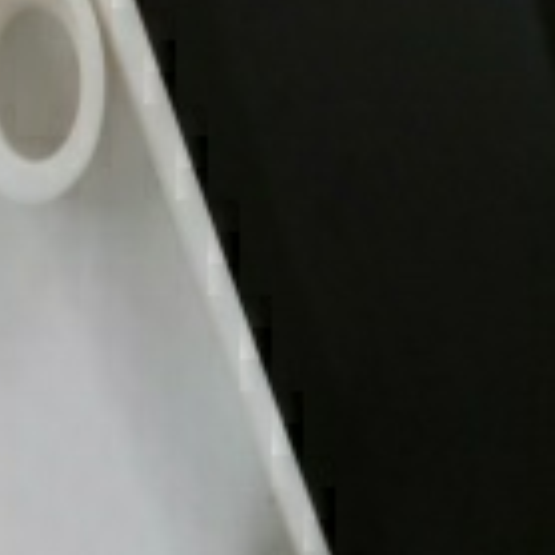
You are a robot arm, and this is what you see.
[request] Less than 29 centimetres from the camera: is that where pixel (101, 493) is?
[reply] yes
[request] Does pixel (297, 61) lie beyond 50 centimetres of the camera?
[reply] no
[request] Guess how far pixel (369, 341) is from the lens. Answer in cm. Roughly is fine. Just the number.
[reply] 21
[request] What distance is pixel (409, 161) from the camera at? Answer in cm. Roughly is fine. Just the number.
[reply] 21
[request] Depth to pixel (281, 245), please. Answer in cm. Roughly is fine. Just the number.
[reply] 20
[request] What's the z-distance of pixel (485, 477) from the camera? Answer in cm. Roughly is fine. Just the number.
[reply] 22
